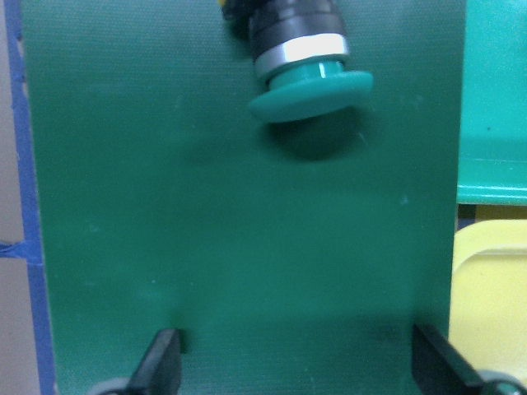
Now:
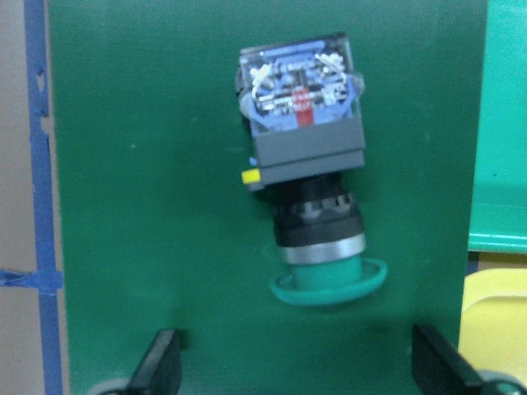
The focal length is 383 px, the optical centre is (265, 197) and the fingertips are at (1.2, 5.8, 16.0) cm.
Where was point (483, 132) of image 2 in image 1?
[475, 84]
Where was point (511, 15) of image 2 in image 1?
out of view
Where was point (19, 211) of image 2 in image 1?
[4, 179]
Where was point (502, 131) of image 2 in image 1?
[494, 83]
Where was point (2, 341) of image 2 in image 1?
out of view
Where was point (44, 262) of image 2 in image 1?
[31, 231]
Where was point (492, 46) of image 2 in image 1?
out of view
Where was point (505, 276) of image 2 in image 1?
[502, 229]
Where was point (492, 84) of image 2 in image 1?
[482, 35]
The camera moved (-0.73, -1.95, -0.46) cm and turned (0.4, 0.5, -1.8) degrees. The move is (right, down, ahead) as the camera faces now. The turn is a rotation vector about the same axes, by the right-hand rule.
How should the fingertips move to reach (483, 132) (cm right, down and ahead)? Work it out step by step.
Same point in image 1: (475, 84)
Lens distortion: small
Corrected for the turn = (475, 84) rotated by (-0.4, -0.5, 1.8) degrees = (474, 94)
Disparity in y = 94 - 132 = -38 px
Pixels from centre = 94 - 197 = -103 px
Depth = (focal length · move down - pixels from centre · move ahead) / disparity = (383 · (-1.95) - (-103) · (-0.46)) / (-38) = (-746.85 - 47.38) / (-38) = -794.23 / (-38) = 20.9 cm
Right of the camera = (x - centre x) · depth / focal length = (483 - 265) · 20.9 / 383 = 11.9 cm
Down from the camera = (y - centre y) · depth / focal length = (132 - 197) · 20.9 / 383 = -3.5 cm
Offset = (right, down, depth) - fingertips = (11.9, -3.5, 20.9) - (1.2, 5.8, 16.0) = (10.7, -9.3, 4.9) cm
Between the fingers? no
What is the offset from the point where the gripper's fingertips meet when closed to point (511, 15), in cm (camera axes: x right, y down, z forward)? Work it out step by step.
Same point in image 1: out of view, so can't triangulate
Estimated depth ≈ 20.1 cm
Right of the camera ≈ 13.1 cm
Down from the camera ≈ -9.7 cm
Offset = (right, down, depth) - fingertips = (13.1, -9.7, 20.1) - (1.2, 5.8, 16.0) = (11.9, -15.5, 4.1) cm
Between the fingers? no
